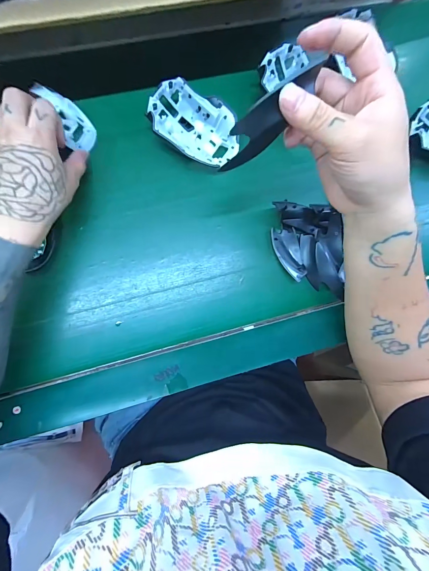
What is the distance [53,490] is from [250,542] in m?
0.50

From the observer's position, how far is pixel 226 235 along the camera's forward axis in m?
0.35

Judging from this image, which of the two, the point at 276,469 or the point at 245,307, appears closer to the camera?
the point at 276,469

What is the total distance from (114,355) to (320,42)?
345 mm

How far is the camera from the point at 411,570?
0.16m

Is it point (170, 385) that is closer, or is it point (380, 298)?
point (380, 298)

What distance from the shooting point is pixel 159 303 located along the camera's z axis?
0.34m

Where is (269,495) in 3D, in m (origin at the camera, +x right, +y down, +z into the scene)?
(0.049, 0.185, 0.241)

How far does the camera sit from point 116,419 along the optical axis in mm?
448

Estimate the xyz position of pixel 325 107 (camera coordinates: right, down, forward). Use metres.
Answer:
(0.073, -0.117, 0.179)

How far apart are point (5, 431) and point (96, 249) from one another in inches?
9.12

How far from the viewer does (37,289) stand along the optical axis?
324 mm

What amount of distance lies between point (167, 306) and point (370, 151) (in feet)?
0.83

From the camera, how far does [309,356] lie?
71.9 cm

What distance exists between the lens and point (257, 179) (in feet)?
1.17

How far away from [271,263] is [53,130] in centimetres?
27.6

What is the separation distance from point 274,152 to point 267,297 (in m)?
0.19

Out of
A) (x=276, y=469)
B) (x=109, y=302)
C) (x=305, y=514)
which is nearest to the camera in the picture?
(x=305, y=514)

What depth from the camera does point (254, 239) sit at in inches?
14.02

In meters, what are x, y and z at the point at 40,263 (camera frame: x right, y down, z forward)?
(-0.205, -0.026, 0.322)

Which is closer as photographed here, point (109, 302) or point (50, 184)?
point (50, 184)

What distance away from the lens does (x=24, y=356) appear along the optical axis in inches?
12.76

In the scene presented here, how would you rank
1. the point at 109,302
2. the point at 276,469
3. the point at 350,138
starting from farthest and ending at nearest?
the point at 109,302 → the point at 276,469 → the point at 350,138
